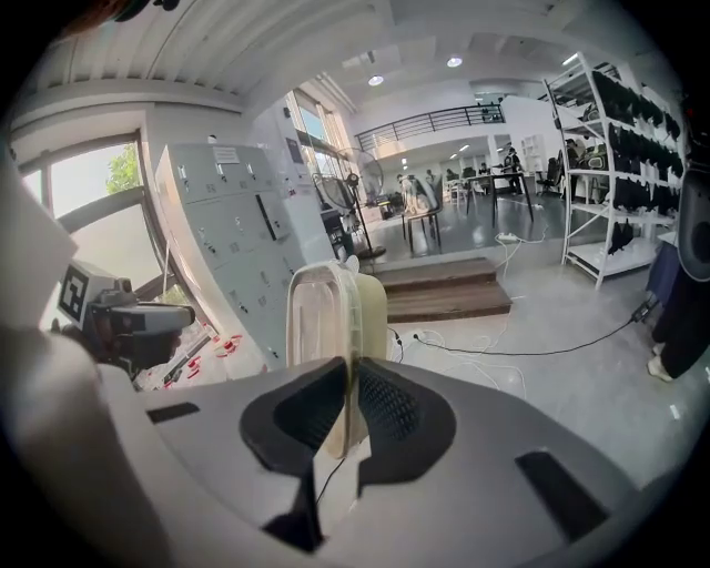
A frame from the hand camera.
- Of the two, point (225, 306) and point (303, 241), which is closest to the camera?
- point (225, 306)
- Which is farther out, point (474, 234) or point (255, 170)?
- point (474, 234)
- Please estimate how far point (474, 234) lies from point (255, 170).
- 97.6 in
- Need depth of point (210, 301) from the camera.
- 40.7 in
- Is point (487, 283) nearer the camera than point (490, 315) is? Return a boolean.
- false
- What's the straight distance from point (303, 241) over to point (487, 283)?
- 70.9 in
